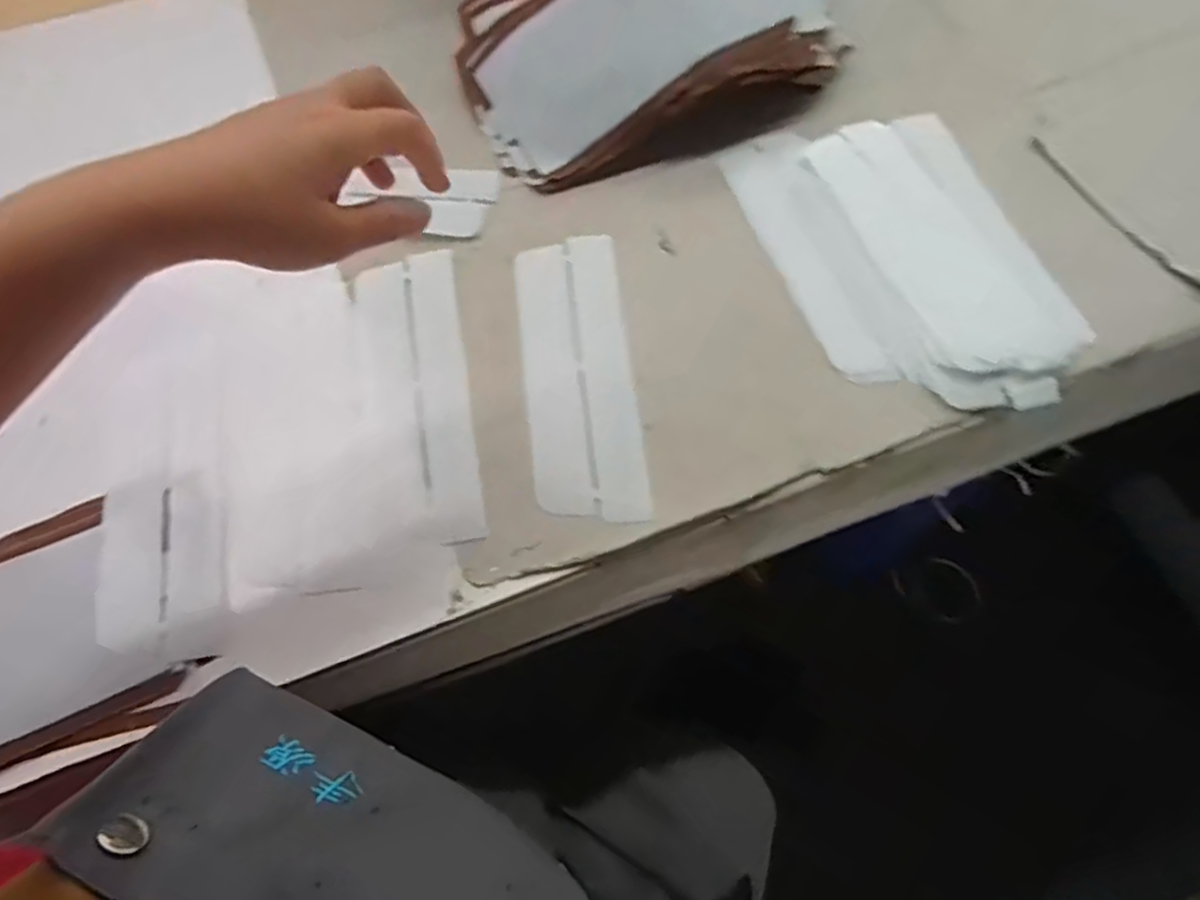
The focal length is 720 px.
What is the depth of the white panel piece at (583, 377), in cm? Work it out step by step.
Endpoints: (571, 238), (611, 522)
True size ≈ 18.9 cm
Size in pixels = √((611 - 571)² + (522 - 238)²) = 287 px
Distance from the camera = focal length · true size / size in pixels = 720 · 18.9 / 287 = 47.4 cm
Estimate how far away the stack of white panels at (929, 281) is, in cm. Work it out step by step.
Endpoints: (787, 131), (988, 409)
True size ≈ 23.4 cm
Size in pixels = √((988 - 787)² + (409 - 131)²) = 343 px
Distance from the camera = focal length · true size / size in pixels = 720 · 23.4 / 343 = 49.1 cm
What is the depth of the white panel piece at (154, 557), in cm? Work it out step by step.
Endpoints: (161, 476), (162, 660)
True size ≈ 10.9 cm
Size in pixels = √((162 - 161)² + (660 - 476)²) = 184 px
Distance from the camera = focal length · true size / size in pixels = 720 · 10.9 / 184 = 42.7 cm
